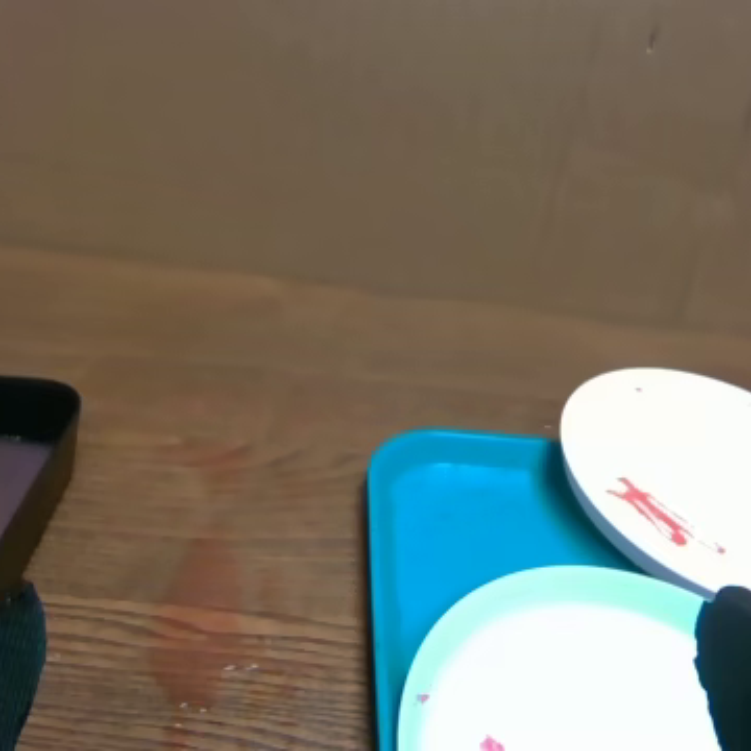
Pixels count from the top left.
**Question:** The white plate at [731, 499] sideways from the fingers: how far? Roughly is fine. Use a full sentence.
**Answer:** In the left-right direction, the white plate at [731, 499] is displaced from the claw by 0.21 metres right.

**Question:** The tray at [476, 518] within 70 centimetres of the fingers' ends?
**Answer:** yes

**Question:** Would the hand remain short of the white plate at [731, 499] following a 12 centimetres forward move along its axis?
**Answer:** yes

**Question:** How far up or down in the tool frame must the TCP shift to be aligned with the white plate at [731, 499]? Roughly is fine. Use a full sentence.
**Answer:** The TCP, moving up or down in the end effector's frame to center on the white plate at [731, 499], needs to go 0.17 metres down.

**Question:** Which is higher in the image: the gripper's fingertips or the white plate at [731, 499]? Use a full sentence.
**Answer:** The white plate at [731, 499] is higher in the image.

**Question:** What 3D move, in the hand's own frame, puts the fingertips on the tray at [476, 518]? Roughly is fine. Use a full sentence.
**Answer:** The hand-frame displacement from the fingertips to the tray at [476, 518] is 0.05 metres right, 0.15 metres down and 0.22 metres forward.

